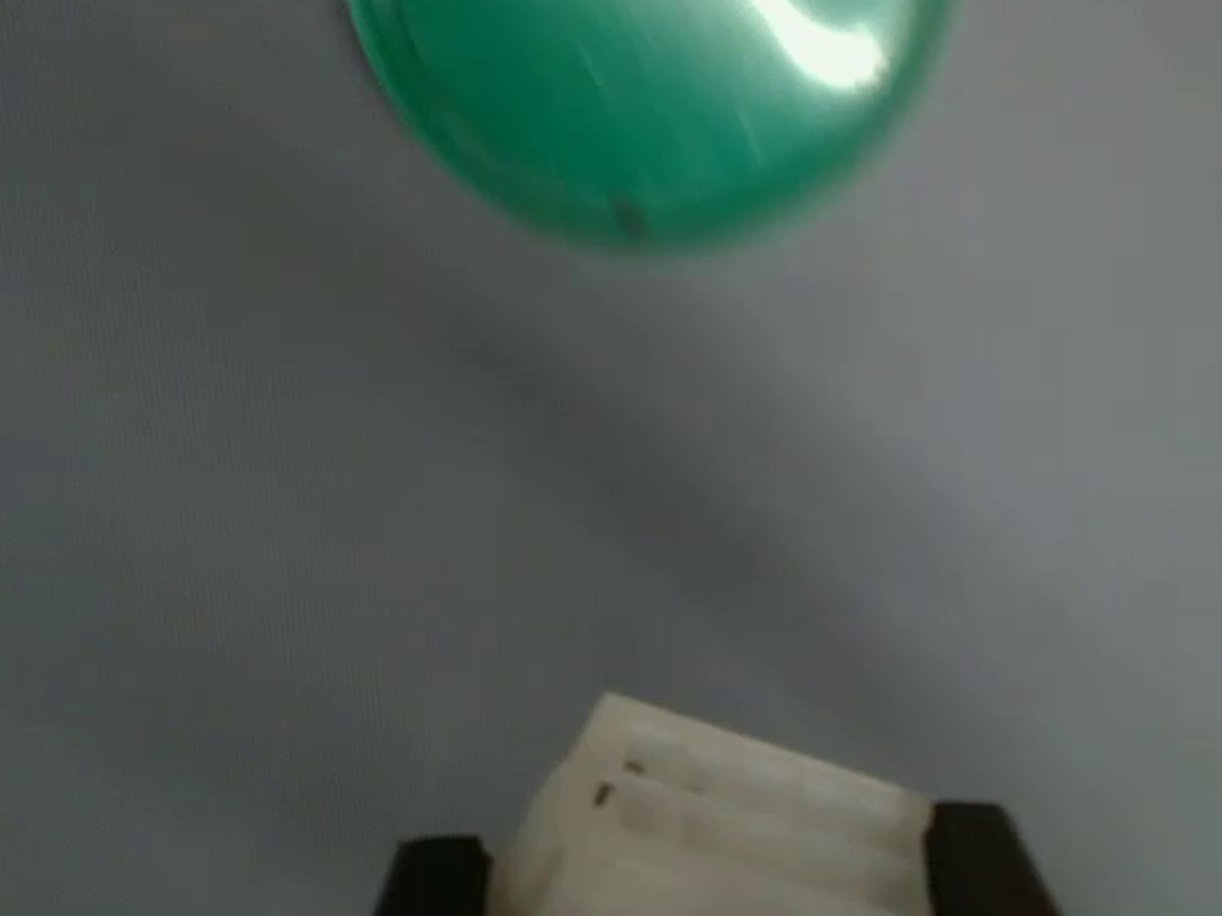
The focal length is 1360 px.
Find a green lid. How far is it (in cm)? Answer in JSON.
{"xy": [647, 50], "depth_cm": 20.4}
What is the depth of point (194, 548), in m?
0.230
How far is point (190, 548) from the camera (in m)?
0.230
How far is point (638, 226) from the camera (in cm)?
21.4
